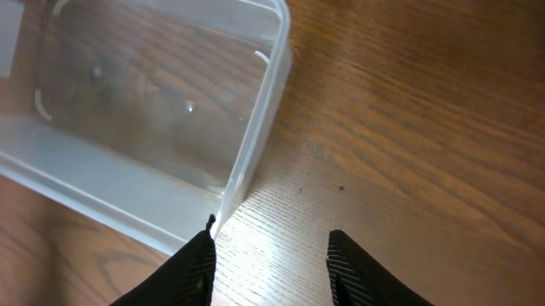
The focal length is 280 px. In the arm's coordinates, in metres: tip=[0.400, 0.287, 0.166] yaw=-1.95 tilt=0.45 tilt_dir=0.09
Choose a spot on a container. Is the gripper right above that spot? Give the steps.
Container: pixel (142, 80)
Going straight down, the gripper lands at: (309, 182)
Gap right in the image: about -0.179 m
Gap up in the image: about 0.103 m
Image right, in the arm's axes = (cos(yaw), sin(yaw)) = (cos(-1.95), sin(-1.95)) = (-0.370, -0.929)
Image up, in the arm's axes = (-sin(yaw), cos(yaw)) = (0.929, -0.370)
Move = gap right * image right + gap up * image up = -0.179 * (-0.370, -0.929) + 0.103 * (0.929, -0.370) = (0.162, 0.128) m
New position = tip + move = (0.400, 0.287) + (0.162, 0.128) = (0.562, 0.415) m
Length of the move = sqrt(0.162^2 + 0.128^2) = 0.206 m
Lined up (within 0.02 m)? 0.206 >= 0.02, so no
